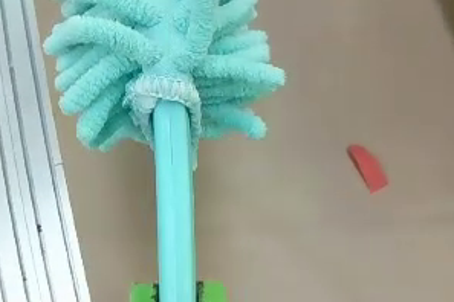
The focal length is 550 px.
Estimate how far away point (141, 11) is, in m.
0.151
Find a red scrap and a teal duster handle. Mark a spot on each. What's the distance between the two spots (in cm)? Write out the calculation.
Red scrap: pixel (366, 162), depth ≈ 48.1 cm
Teal duster handle: pixel (171, 124), depth ≈ 14.6 cm
Gap across the image ≈ 19.6 cm
Depth gap = 48.1 − 14.6 = 33.5 cm
Total distance = √(gap across the image² + depth gap²) = √(19.6² + 33.5²) = 38.8 cm
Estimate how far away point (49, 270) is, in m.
0.636
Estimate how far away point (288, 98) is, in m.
0.504
